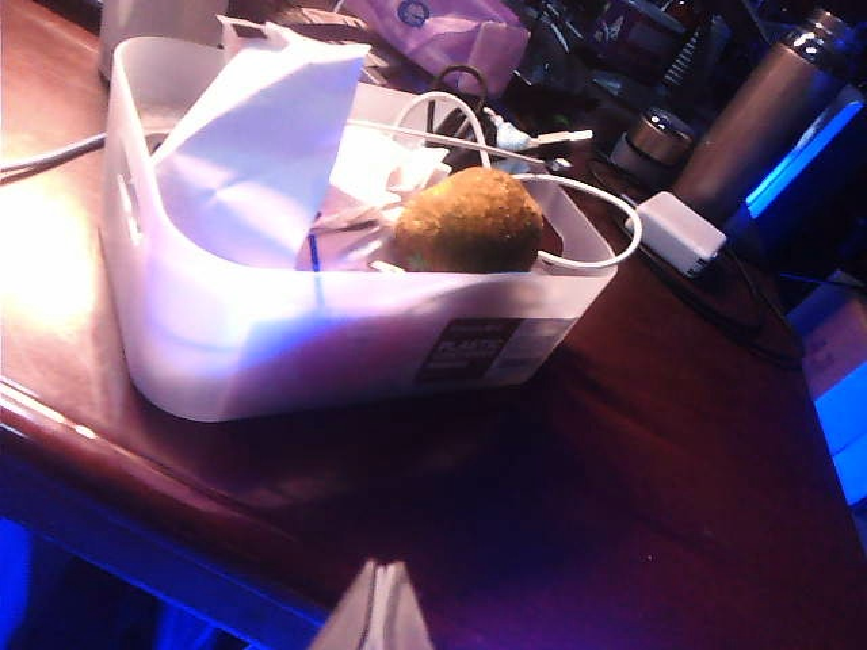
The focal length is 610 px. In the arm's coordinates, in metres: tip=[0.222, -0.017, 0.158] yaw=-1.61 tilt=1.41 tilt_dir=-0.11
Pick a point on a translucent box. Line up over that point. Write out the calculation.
Translucent box: at (272, 340)
Going straight down, the gripper lands: below the image
Gap right in the image ~ -0.028 m
Gap up in the image ~ 0.122 m
Image right, in the arm's axes = (cos(yaw), sin(yaw)) = (cos(-1.61), sin(-1.61)) = (-0.039, -0.999)
Image up, in the arm's axes = (-sin(yaw), cos(yaw)) = (0.999, -0.039)
Move = gap right * image right + gap up * image up = -0.028 * (-0.039, -0.999) + 0.122 * (0.999, -0.039) = (0.123, 0.023) m
New position = tip + move = (0.222, -0.017) + (0.123, 0.023) = (0.345, 0.006) m
Length of the move = sqrt(0.123**2 + 0.023**2) = 0.125 m
Already lined up (within 0.02 m)? 0.125 >= 0.02, so no
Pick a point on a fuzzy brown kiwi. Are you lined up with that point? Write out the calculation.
Fuzzy brown kiwi: at (468, 224)
Going straight down, the gripper lands: below the image
Gap right in the image ~ 0.031 m
Gap up in the image ~ 0.180 m
Image right, in the arm's axes = (cos(yaw), sin(yaw)) = (cos(-1.61), sin(-1.61)) = (-0.039, -0.999)
Image up, in the arm's axes = (-sin(yaw), cos(yaw)) = (0.999, -0.039)
Move = gap right * image right + gap up * image up = 0.031 * (-0.039, -0.999) + 0.180 * (0.999, -0.039) = (0.179, -0.038) m
New position = tip + move = (0.222, -0.017) + (0.179, -0.038) = (0.401, -0.055) m
Length of the move = sqrt(0.179**2 + (-0.038)**2) = 0.183 m
Lined up (within 0.02 m)? 0.183 >= 0.02, so no
